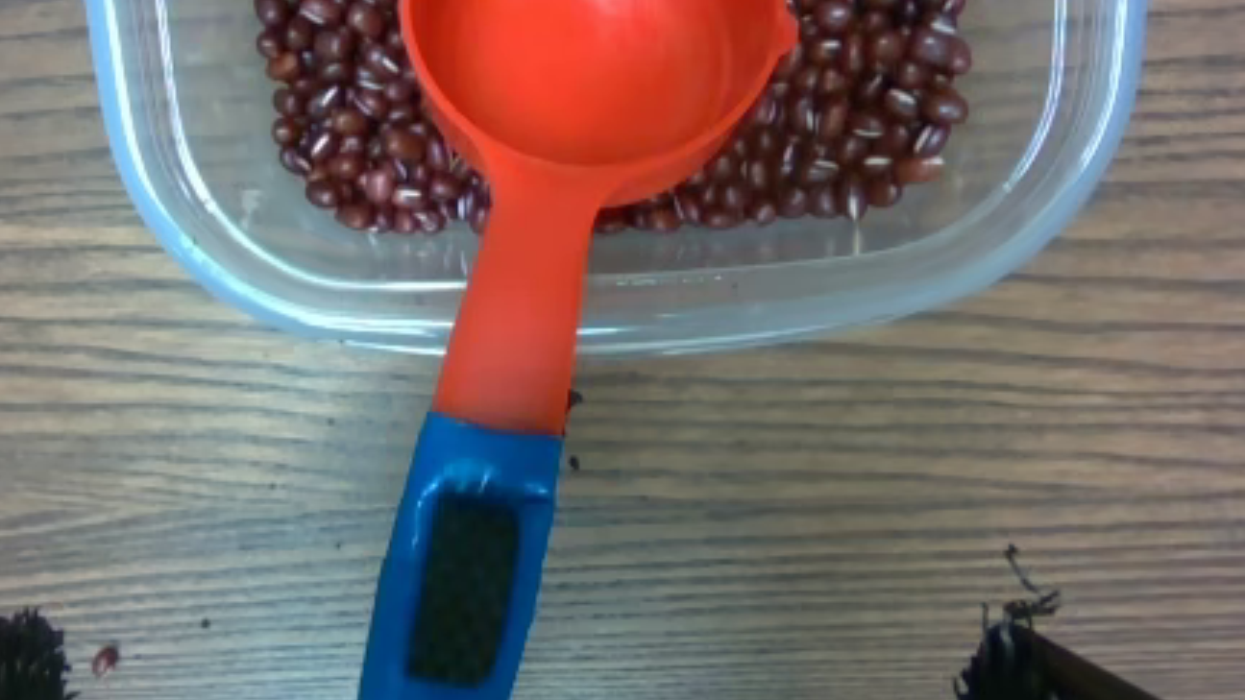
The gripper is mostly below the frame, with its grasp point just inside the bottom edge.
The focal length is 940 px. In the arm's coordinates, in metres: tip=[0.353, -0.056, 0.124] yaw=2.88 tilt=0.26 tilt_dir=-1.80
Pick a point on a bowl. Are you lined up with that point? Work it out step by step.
Bowl: at (693, 289)
Where the gripper would land: (520, 517)
Error right in the picture ≈ 0.028 m
Error up in the picture ≈ 0.031 m
Picture right, in the arm's axes = (cos(yaw), sin(yaw)) = (cos(2.88), sin(2.88)) = (-0.966, 0.259)
Picture up, in the arm's axes = (-sin(yaw), cos(yaw)) = (-0.259, -0.966)
Move = error right × picture right + error up × picture up = 0.028 × (-0.966, 0.259) + 0.031 × (-0.259, -0.966) = (-0.035, -0.023) m
Goal = tip + move = (0.353, -0.056) + (-0.035, -0.023) = (0.318, -0.079) m
Length of the move = √((-0.035)² + (-0.023)²) = 0.042 m
Lined up (within 0.02 m)? 0.042 ≥ 0.02, so no
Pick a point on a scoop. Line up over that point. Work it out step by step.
Scoop: at (592, 10)
Where the gripper would land: (520, 517)
Error right in the picture ≈ 0.012 m
Error up in the picture ≈ 0.079 m
Picture right, in the arm's axes = (cos(yaw), sin(yaw)) = (cos(2.88), sin(2.88)) = (-0.966, 0.259)
Picture up, in the arm's axes = (-sin(yaw), cos(yaw)) = (-0.259, -0.966)
Move = error right × picture right + error up × picture up = 0.012 × (-0.966, 0.259) + 0.079 × (-0.259, -0.966) = (-0.032, -0.073) m
Goal = tip + move = (0.353, -0.056) + (-0.032, -0.073) = (0.321, -0.129) m
Length of the move = √((-0.032)² + (-0.073)²) = 0.080 m
Lined up before the move (within 0.02 m)? 0.080 ≥ 0.02, so no
